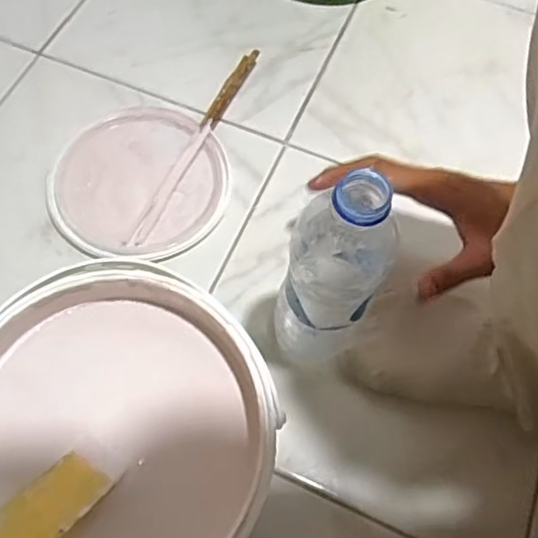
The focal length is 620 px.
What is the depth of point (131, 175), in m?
0.603
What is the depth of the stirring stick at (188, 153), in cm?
62.1
